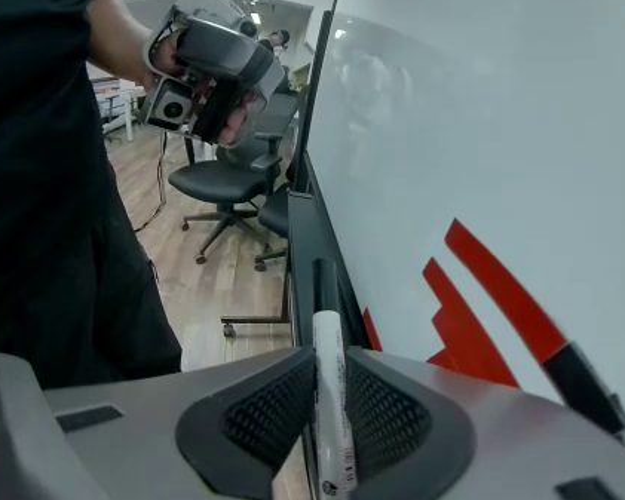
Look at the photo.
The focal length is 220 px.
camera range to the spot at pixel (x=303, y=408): 10 centimetres.
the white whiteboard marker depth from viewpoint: 10 centimetres.
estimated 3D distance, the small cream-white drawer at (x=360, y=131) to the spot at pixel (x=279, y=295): Not in this picture.
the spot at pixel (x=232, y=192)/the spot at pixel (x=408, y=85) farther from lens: The spot at pixel (x=232, y=192).
